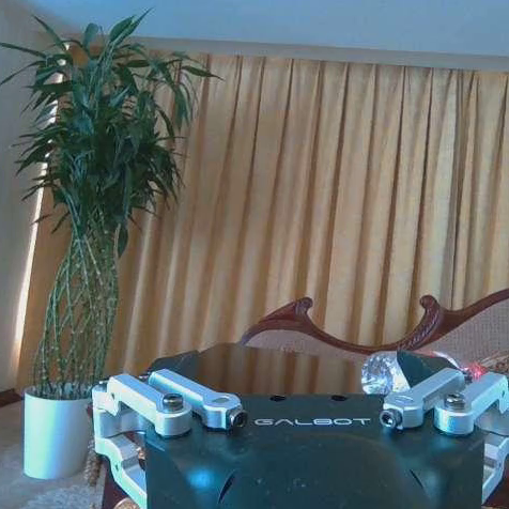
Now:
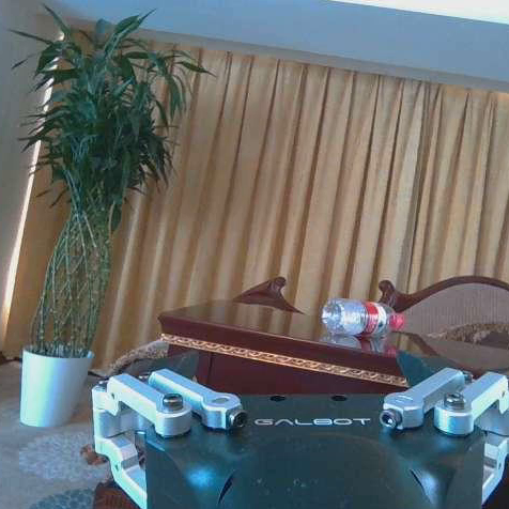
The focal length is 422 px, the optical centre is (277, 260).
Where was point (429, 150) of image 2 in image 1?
[466, 144]
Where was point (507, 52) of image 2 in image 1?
out of view
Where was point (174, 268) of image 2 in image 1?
[191, 292]
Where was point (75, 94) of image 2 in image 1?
[70, 109]
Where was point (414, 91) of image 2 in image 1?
[445, 80]
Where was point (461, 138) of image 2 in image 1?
[502, 129]
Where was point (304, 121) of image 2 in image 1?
[323, 123]
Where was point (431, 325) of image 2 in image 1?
[486, 346]
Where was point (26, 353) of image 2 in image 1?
[27, 396]
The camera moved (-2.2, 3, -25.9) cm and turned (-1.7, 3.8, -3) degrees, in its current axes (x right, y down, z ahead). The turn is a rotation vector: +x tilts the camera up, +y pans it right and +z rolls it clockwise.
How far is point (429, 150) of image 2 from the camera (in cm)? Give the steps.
In image 1: (466, 144)
Lens distortion: small
With the camera's turn undone = (466, 144) rotated by (1.7, -3.8, 3) degrees = (441, 143)
Disparity in x = 441 - 429 = 12 px
Pixels from centre = 441 - 277 = 164 px
Depth = (focal length * move right - pixels from centre * move ahead) / disparity = (422 * (-2.2) - 164 * (-25.9)) / 12 = (-928.4 - (-4247.6)) / 12 = 3319.2 / 12 = 276.6 cm
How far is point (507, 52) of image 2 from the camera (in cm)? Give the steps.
In image 1: out of view, so can't triangulate
Estimated depth ~ 219.2 cm
